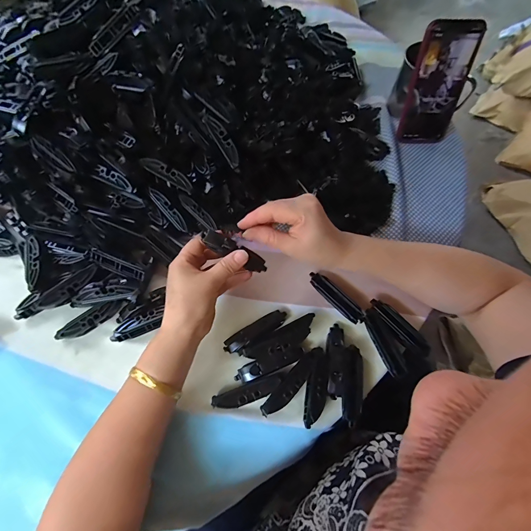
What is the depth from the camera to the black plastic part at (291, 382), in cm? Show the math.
Opposite edges: (321, 348), (265, 416)
Real size across the view ≈ 9.6 cm
Size in pixels = sqrt((321 - 265)^2 + (416 - 348)^2) = 88 px
Focal length ≈ 310 px
Distance = focal length * real size / size in pixels = 310 * 9.6 / 88 = 33.8 cm
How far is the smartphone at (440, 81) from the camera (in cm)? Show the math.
Opposite edges: (460, 19), (413, 143)
Real size across the view ≈ 19.2 cm
Size in pixels = sqrt((460 - 413)^2 + (143 - 19)^2) = 133 px
Distance = focal length * real size / size in pixels = 310 * 19.2 / 133 = 44.8 cm
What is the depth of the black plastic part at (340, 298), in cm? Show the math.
Opposite edges: (309, 273), (362, 321)
Real size across the view ≈ 8.7 cm
Size in pixels = sqrt((362 - 309)^2 + (321 - 273)^2) = 72 px
Distance = focal length * real size / size in pixels = 310 * 8.7 / 72 = 37.5 cm
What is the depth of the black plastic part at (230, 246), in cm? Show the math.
Opposite edges: (202, 232), (264, 271)
Real size across the view ≈ 8.2 cm
Size in pixels = sqrt((264 - 202)^2 + (271 - 232)^2) = 73 px
Distance = focal length * real size / size in pixels = 310 * 8.2 / 73 = 34.8 cm
